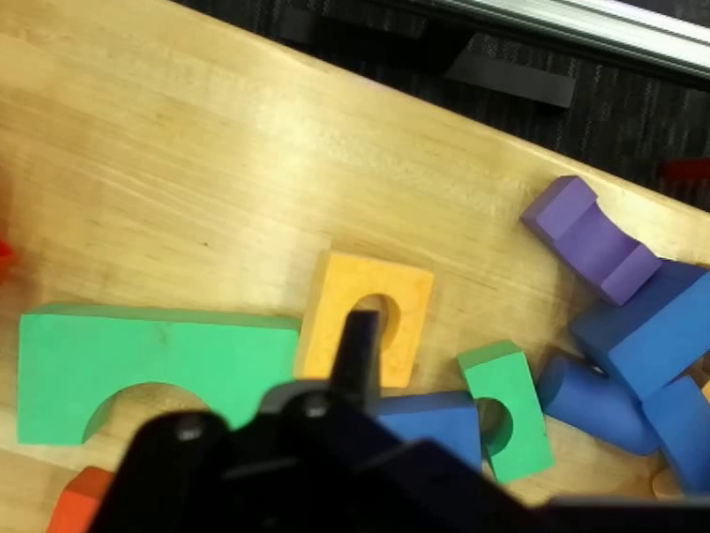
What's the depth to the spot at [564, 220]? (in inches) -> Estimated at 15.7 in.
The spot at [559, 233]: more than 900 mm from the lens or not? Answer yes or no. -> no
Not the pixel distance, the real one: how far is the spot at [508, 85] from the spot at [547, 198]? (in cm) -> 119.9 cm or so.
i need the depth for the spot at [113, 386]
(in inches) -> It's about 16.5 in away.
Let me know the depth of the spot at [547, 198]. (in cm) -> 41.1 cm from the camera.
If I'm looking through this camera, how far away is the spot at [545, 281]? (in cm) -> 44.3 cm or so.
